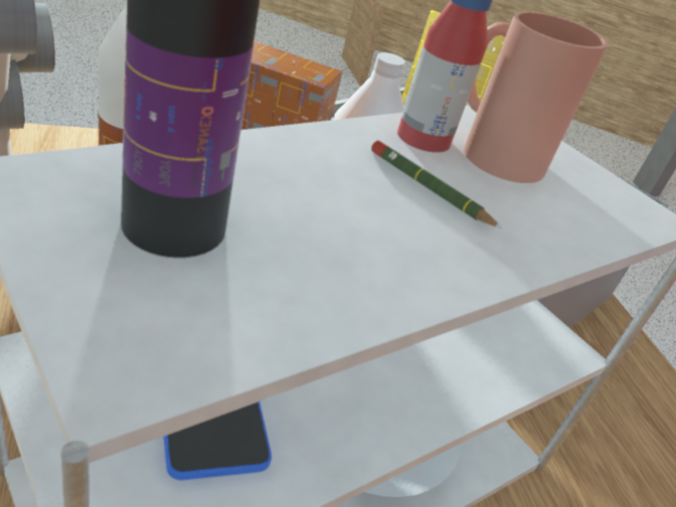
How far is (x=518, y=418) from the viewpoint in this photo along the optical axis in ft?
2.482

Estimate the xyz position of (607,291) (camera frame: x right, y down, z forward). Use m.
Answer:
(0.383, 0.054, 0.946)

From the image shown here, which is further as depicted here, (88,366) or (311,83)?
(311,83)

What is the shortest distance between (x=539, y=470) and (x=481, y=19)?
0.472 metres

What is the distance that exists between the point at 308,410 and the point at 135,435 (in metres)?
0.233

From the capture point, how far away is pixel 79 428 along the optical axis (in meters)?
0.259

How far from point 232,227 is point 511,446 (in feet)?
1.513

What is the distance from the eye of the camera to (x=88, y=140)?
3.344 ft

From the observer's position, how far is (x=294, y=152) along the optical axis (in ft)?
1.567

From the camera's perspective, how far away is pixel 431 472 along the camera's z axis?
637 millimetres

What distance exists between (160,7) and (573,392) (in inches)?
27.75

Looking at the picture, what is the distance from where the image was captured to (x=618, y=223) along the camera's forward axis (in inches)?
19.70

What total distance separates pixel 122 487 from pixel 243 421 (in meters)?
0.090

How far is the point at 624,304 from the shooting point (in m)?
2.658

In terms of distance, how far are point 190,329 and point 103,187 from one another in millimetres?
129

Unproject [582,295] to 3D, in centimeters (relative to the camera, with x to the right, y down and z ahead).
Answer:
(31.4, 5.4, 85.1)

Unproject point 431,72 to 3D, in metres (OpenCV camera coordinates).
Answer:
(0.070, -0.136, 0.493)

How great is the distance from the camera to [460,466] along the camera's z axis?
2.200 ft

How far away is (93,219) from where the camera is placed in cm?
36.5
